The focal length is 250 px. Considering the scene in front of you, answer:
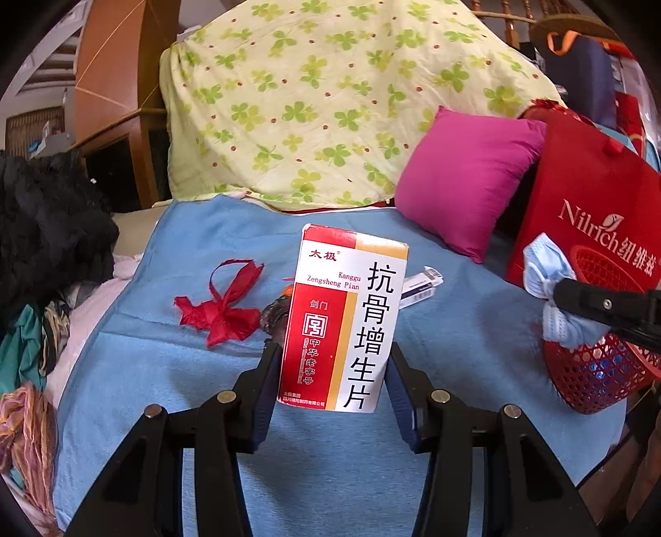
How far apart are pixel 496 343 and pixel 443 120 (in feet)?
1.973

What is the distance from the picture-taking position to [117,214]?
2.181 ft

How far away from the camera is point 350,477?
167mm

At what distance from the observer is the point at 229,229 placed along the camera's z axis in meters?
0.570

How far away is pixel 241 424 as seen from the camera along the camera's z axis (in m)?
0.067

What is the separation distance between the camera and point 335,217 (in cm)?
66.4

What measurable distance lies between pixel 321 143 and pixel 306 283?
0.908 metres

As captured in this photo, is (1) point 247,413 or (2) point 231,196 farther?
(2) point 231,196

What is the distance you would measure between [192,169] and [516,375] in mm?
1165

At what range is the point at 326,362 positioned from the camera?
4.06 inches

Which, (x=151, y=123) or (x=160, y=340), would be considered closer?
(x=160, y=340)

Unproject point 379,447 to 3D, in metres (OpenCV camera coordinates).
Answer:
(0.046, 0.149, 0.189)

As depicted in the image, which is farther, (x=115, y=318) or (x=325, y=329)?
(x=115, y=318)

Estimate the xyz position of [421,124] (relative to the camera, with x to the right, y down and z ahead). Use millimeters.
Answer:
(310, -528, 676)

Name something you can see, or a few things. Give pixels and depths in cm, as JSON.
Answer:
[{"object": "clover-print sheet", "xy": [331, 95], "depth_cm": 78.0}, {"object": "magenta cushion", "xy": [463, 182], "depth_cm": 43.8}, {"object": "medicine box", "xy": [345, 318], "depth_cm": 10.3}, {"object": "red ribbon bow", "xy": [225, 308], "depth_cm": 32.5}, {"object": "bed", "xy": [174, 372], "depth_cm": 25.5}, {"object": "dark crumpled scrap", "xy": [275, 318], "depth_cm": 28.6}]

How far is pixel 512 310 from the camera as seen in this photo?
329 mm

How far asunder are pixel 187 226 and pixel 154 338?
1.136ft

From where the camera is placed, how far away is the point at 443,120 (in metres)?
0.539
